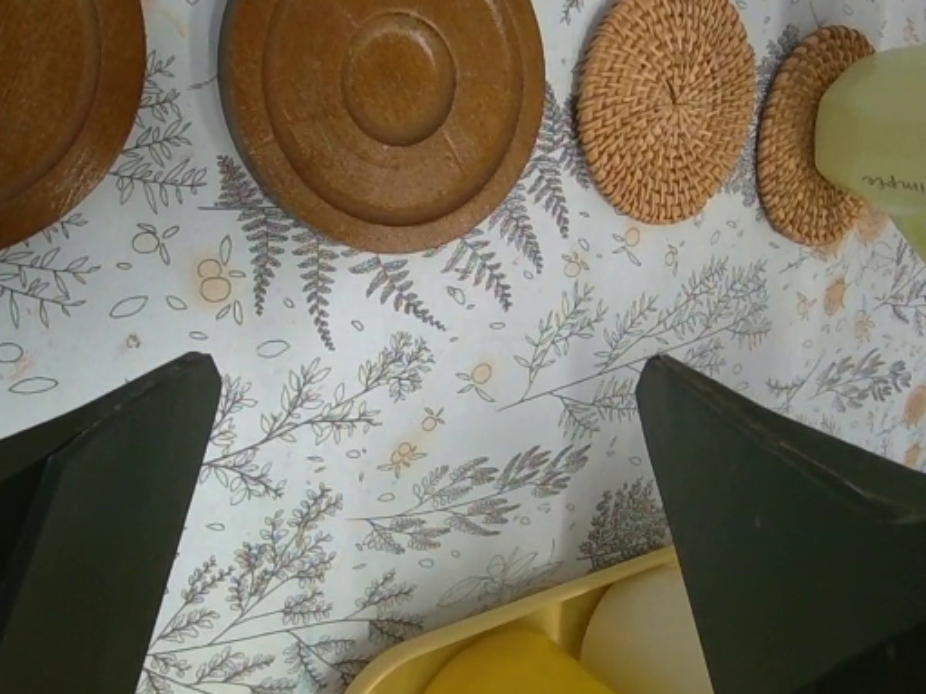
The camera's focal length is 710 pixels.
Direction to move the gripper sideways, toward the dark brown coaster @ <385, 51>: left.
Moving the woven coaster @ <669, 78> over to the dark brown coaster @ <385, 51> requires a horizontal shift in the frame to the left.
